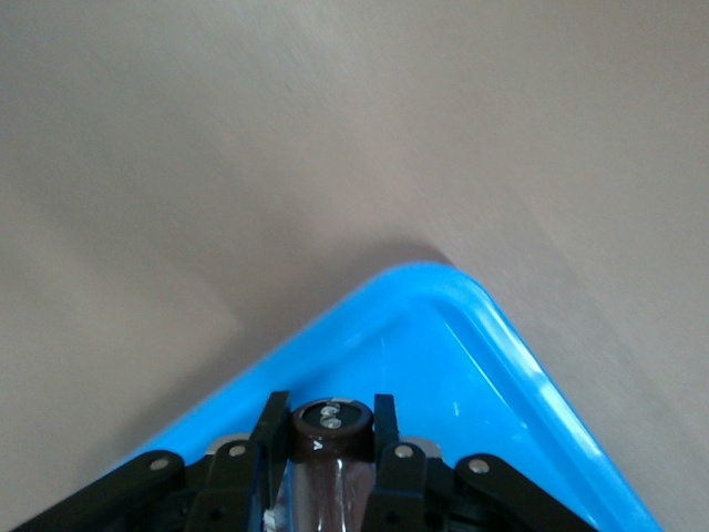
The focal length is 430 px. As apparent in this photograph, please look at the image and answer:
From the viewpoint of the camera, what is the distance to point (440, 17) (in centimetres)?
19.7

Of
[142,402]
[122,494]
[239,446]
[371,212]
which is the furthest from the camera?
[142,402]

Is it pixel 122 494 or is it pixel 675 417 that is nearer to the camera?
pixel 122 494

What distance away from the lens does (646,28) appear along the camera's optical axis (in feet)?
0.63

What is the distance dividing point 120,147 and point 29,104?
5.2 centimetres

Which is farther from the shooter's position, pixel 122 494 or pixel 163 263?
pixel 163 263

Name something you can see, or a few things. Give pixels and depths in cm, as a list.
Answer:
- electrolytic capacitor (329,444): 13.3 cm

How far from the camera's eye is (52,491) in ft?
0.83

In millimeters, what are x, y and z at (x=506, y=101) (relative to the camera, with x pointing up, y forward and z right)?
(79, 200, 70)

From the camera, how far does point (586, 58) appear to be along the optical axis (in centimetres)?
19.5

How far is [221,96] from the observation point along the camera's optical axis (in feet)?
0.69

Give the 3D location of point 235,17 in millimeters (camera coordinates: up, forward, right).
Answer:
(121, 204, -59)

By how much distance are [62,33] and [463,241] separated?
22.3cm

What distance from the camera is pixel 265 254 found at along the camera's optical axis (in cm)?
22.1

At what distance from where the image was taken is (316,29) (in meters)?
0.20

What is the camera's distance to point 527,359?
184mm

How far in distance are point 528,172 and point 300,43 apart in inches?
4.92
